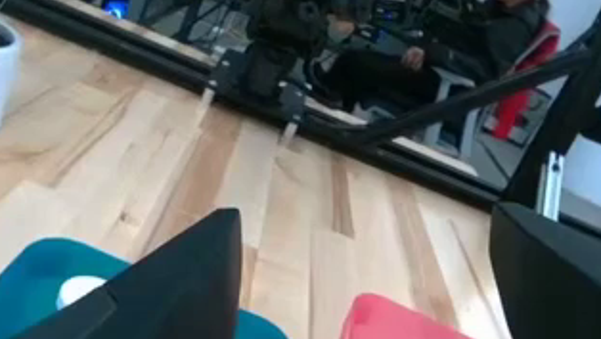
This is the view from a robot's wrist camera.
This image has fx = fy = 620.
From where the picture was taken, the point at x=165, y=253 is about 3 in away.
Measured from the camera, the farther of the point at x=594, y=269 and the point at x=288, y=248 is the point at x=288, y=248.
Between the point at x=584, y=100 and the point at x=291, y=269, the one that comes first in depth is the point at x=291, y=269.
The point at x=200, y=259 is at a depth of 3 in.
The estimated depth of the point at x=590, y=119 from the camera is 31 in.
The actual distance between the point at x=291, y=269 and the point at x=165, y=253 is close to 16 in.
